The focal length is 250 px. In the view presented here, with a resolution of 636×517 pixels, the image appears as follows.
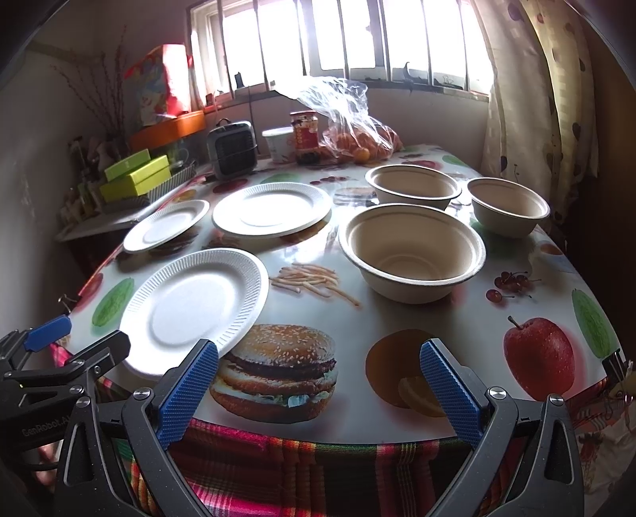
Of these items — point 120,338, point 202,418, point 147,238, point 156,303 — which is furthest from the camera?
point 147,238

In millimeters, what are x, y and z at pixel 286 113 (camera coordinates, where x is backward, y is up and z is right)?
(-721, 543, -108)

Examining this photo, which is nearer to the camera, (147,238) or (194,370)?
(194,370)

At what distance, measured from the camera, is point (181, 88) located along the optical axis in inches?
23.45

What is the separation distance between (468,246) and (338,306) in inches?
5.16

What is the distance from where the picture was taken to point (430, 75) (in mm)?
555

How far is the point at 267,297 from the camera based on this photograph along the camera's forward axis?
8.79 inches

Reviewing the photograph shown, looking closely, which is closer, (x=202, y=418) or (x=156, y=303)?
(x=202, y=418)

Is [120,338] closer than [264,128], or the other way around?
[120,338]

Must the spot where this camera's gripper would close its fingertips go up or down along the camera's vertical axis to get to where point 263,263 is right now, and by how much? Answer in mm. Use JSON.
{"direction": "up", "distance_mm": 45}

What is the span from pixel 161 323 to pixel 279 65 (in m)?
0.87

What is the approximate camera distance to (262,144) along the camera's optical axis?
31.42 inches

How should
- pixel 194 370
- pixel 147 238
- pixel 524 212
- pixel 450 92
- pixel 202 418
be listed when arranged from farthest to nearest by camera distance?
pixel 450 92, pixel 147 238, pixel 524 212, pixel 202 418, pixel 194 370

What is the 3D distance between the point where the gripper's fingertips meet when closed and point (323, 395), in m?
0.05

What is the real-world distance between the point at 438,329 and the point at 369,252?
0.10 m

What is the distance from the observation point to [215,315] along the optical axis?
0.690 ft

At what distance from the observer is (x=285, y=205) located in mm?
363

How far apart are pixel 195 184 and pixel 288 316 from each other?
20.85 inches

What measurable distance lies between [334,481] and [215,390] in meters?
0.10

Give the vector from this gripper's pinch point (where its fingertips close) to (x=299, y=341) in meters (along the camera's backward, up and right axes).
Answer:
(-0.054, -0.018, -0.015)

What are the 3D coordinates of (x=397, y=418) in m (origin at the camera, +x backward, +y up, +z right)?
(-0.127, -0.092, 0.050)

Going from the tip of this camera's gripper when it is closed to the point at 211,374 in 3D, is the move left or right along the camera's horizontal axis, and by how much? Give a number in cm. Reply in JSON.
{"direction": "left", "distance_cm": 4.9}

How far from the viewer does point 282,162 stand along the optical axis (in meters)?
0.60

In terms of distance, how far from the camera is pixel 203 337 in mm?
190

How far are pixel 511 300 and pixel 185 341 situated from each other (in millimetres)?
305

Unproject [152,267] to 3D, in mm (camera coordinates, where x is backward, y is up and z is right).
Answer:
(-291, 4, -234)

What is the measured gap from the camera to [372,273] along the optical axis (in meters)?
0.16
